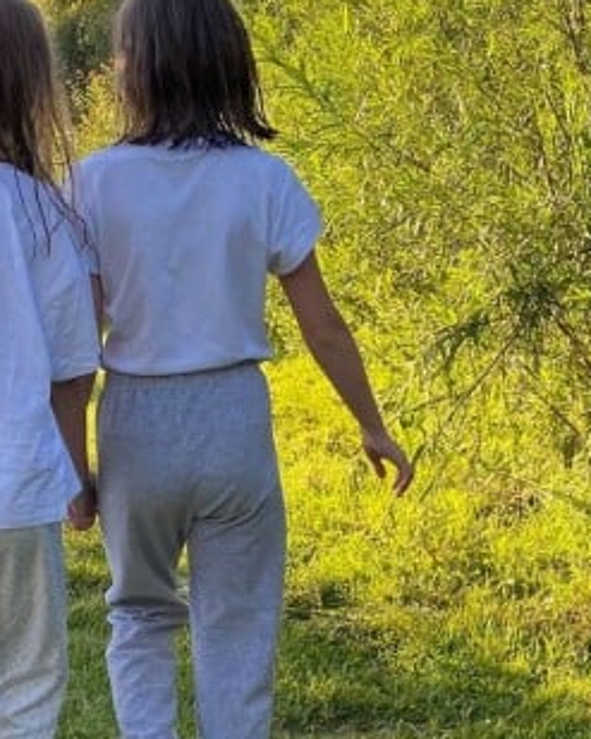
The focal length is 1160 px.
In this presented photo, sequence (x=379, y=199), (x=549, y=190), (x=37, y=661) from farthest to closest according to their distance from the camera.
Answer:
(x=379, y=199)
(x=549, y=190)
(x=37, y=661)

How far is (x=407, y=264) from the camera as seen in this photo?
13.0 feet

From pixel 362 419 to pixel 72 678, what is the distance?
4.85ft

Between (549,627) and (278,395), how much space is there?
3.78 metres

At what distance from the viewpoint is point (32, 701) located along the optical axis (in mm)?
2024

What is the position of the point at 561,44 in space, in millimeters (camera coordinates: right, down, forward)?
(689, -844, 3288)

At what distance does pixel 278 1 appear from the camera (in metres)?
5.88

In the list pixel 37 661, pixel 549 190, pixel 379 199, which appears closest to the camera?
pixel 37 661

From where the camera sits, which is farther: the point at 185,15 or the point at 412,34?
the point at 412,34

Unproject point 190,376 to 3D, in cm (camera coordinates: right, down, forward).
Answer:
(-19, 1, 209)

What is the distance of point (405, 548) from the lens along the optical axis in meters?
4.20

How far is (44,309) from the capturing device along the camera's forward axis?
1.97 m

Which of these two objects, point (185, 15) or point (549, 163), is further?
point (549, 163)

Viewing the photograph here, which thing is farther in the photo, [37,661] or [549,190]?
[549,190]

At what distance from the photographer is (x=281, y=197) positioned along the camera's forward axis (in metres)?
2.12

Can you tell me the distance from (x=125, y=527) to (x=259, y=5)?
4.38 meters

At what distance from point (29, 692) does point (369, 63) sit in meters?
2.76

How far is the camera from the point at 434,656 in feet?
11.0

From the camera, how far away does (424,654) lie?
3.37 metres

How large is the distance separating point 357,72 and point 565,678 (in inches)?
84.3

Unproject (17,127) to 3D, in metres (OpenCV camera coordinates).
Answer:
(-0.48, -0.42, 2.04)

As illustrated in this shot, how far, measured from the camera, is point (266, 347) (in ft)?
7.11

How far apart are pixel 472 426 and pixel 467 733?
132cm
